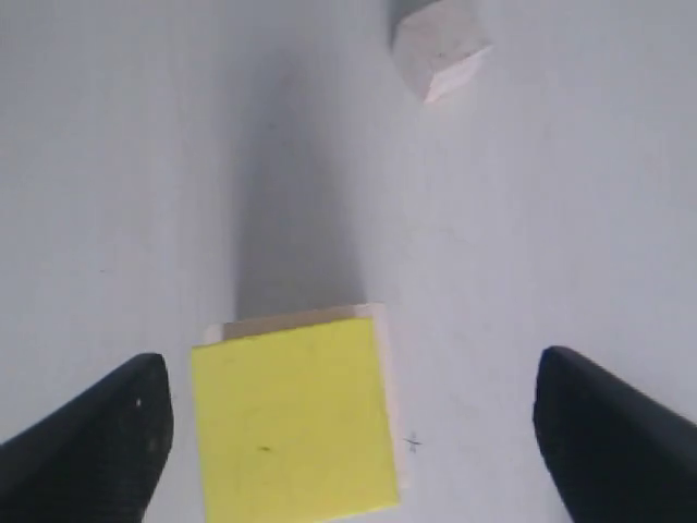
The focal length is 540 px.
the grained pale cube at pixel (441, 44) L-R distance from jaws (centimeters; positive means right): 5.6
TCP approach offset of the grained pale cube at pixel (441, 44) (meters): 0.232
